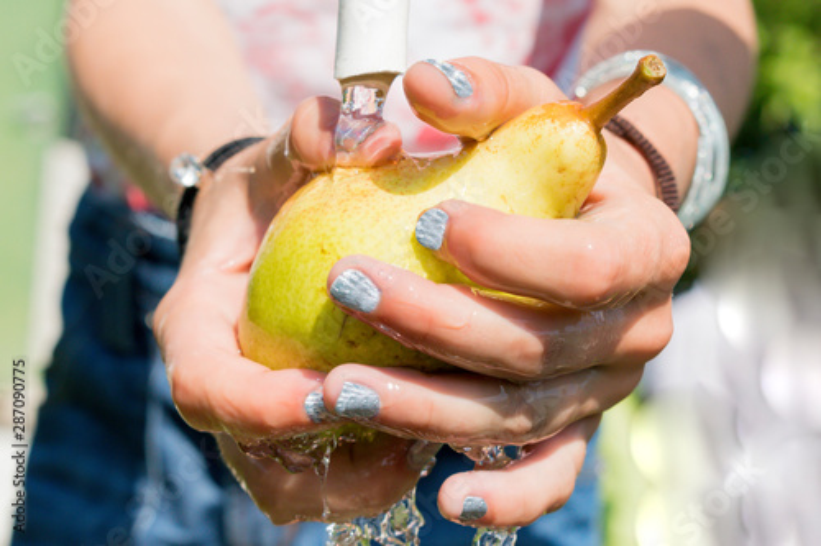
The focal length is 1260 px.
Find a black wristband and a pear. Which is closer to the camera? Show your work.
Black wristband: pixel (194, 187), depth ≈ 33.9 cm
Pear: pixel (389, 217), depth ≈ 25.9 cm
Compare the depths: 25.9 < 33.9
Closer: pear
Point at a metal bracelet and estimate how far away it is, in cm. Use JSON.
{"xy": [705, 120], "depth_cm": 34.8}
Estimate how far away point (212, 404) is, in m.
0.270
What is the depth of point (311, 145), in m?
0.273
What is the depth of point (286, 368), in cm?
26.7
